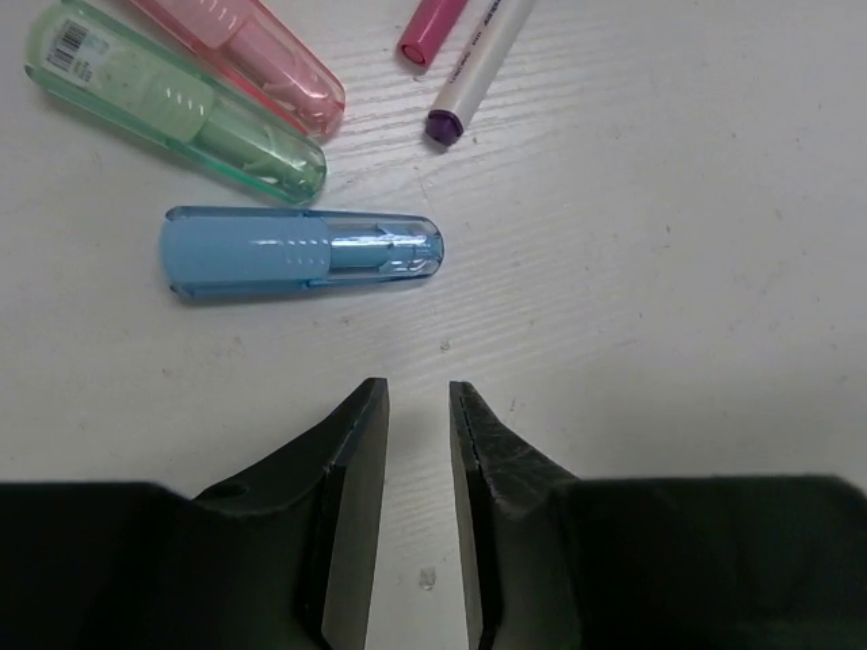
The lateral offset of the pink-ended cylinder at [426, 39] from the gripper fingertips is 0.3 cm right.
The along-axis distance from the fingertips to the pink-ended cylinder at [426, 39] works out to 9.6 cm.
